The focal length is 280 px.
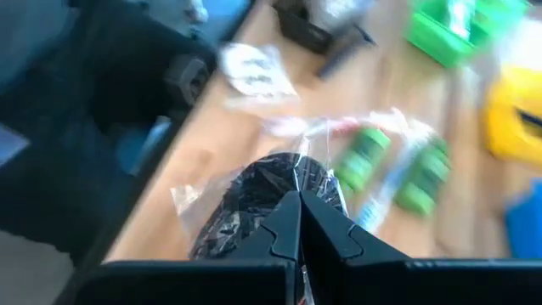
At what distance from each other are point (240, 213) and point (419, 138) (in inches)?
11.70

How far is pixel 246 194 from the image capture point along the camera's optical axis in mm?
137

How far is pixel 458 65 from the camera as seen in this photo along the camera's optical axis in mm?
401

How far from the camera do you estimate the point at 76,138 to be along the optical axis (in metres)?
0.52

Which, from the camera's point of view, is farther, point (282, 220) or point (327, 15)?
point (327, 15)

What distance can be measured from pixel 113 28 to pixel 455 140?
0.70m

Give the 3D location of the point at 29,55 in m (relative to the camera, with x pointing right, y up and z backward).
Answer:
(-0.465, 0.186, -0.537)

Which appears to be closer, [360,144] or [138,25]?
[360,144]

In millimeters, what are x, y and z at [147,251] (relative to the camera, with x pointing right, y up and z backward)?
(-124, -100, -277)

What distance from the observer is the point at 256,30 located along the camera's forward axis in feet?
1.38

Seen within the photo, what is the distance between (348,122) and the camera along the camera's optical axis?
0.35 meters

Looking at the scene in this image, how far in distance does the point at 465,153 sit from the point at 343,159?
173 millimetres

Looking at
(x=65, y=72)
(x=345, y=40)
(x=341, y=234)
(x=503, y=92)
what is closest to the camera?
(x=341, y=234)

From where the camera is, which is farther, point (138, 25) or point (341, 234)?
point (138, 25)

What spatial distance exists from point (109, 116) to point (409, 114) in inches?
21.27

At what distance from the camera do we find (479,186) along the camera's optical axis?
0.32 m

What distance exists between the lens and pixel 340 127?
342 millimetres

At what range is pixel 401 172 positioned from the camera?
1.034 ft

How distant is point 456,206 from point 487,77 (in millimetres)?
224

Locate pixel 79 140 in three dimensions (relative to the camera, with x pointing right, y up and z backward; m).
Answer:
(-0.360, 0.022, -0.521)

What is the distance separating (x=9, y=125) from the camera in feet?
1.65

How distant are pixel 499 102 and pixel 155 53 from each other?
618 mm

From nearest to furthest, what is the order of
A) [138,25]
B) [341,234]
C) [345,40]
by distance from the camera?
[341,234]
[345,40]
[138,25]
